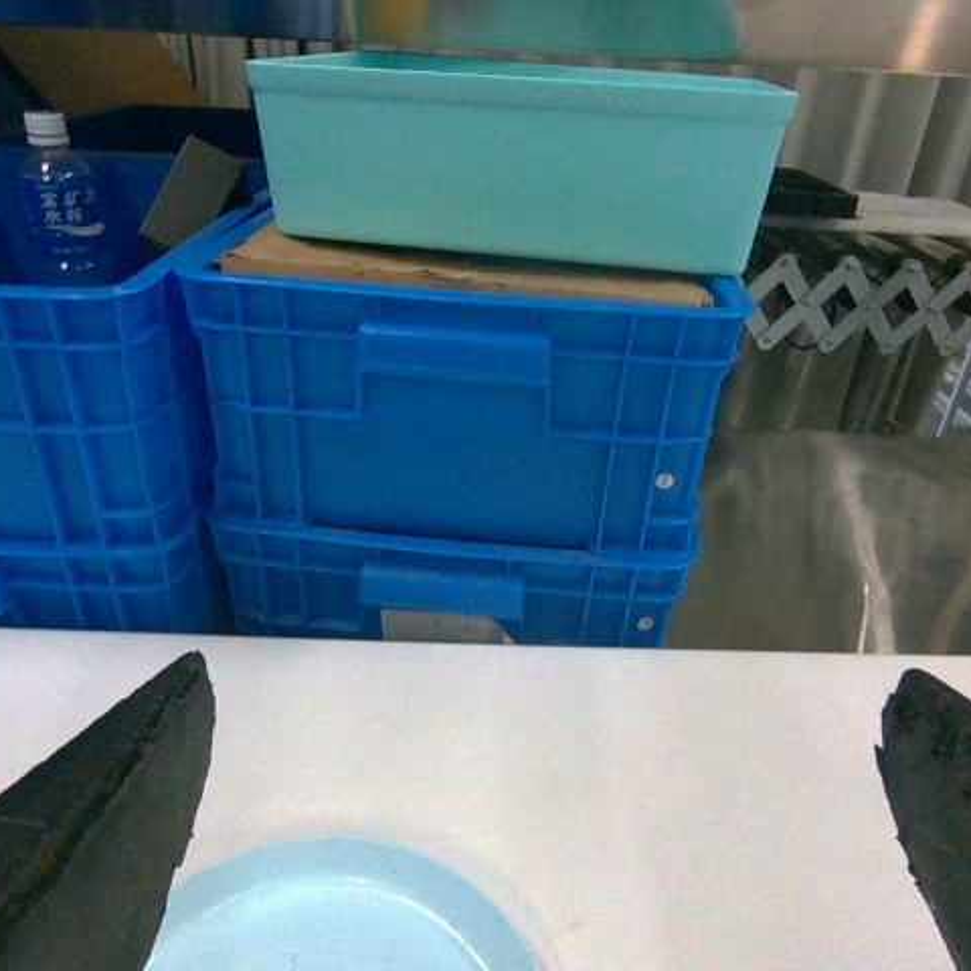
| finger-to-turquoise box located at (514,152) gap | 42.6 cm. |
